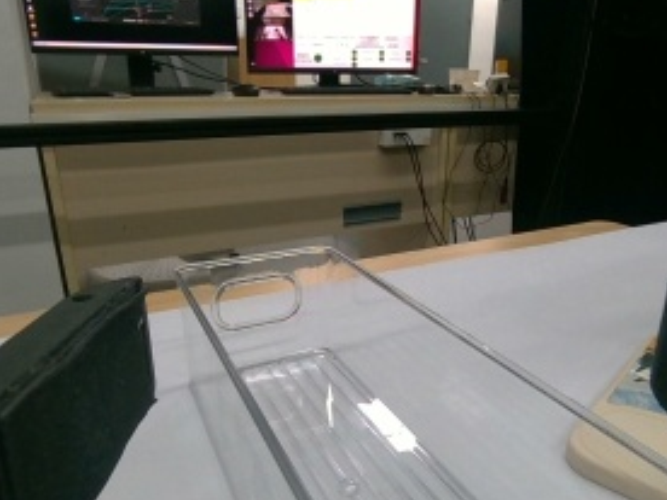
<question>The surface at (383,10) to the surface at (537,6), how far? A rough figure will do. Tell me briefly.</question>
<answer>The surface at (537,6) lies at a distance from the surface at (383,10) of about 61cm.</answer>
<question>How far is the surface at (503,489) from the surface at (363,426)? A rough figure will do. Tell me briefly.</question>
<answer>Straight-line distance, the surface at (503,489) to the surface at (363,426): 8cm.</answer>
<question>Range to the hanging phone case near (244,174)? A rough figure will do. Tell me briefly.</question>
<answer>I don't see any hanging phone case in this image.</answer>
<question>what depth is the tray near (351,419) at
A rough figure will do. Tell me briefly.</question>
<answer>From the viewpoint of this photo, the tray near (351,419) is 28cm away.</answer>
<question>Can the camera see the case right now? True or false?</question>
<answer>true</answer>
